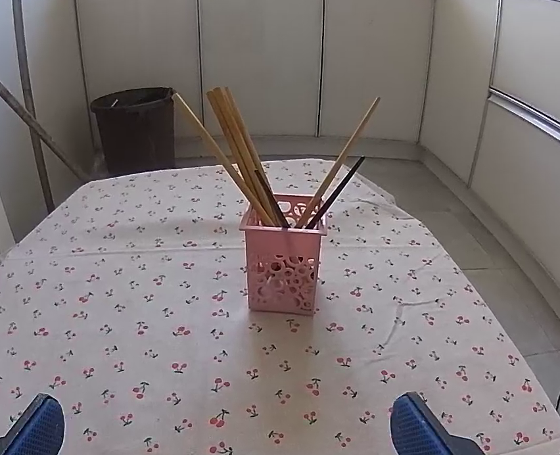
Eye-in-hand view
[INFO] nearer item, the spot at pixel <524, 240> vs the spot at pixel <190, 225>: the spot at pixel <190, 225>
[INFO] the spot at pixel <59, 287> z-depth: 41.7 cm
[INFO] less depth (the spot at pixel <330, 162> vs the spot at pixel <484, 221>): the spot at pixel <330, 162>
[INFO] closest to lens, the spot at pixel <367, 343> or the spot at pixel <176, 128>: the spot at pixel <367, 343>
